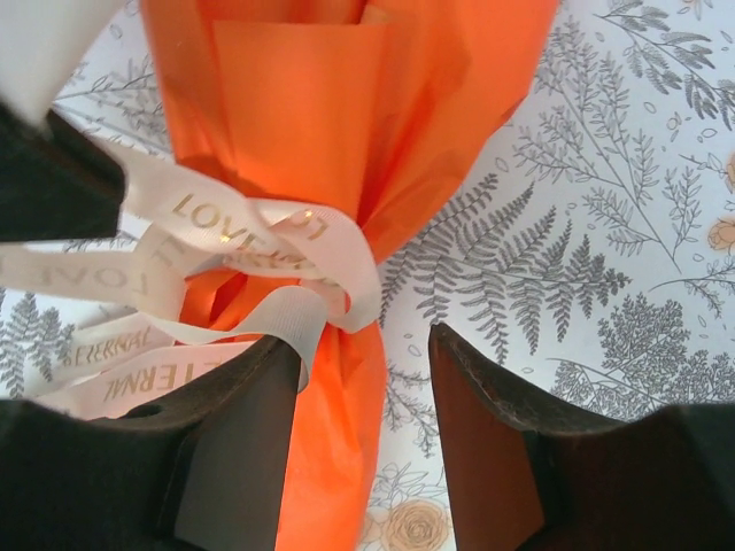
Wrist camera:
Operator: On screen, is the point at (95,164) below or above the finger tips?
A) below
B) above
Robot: B
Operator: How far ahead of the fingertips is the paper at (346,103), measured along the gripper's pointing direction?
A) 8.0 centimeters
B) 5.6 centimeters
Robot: B
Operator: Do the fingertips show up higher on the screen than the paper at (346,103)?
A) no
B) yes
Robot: A
